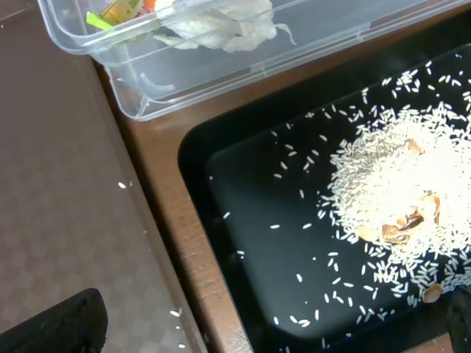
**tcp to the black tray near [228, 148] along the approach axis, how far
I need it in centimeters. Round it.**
approximately 19 centimeters

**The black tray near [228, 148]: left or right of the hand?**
left

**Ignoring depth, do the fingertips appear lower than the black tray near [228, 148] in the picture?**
yes

